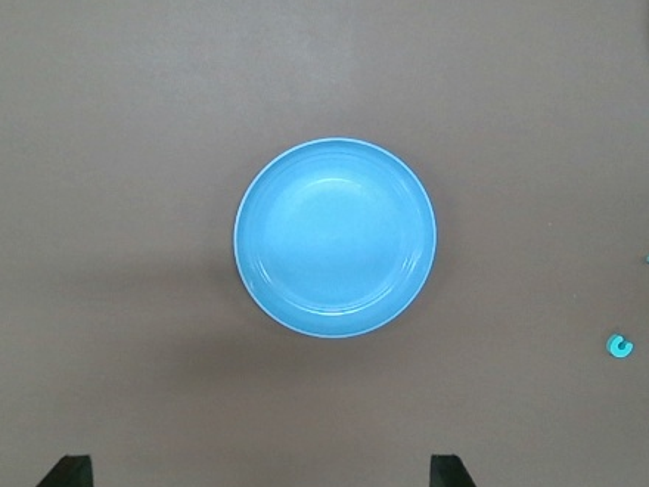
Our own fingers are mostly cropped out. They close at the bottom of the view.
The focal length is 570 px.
I want to know how far the blue plate at x=335, y=223 is from the camera. Measure in centimeters. Just the number.
57.2
Would the gripper have to move left or right to meet the blue plate at x=335, y=223?
right
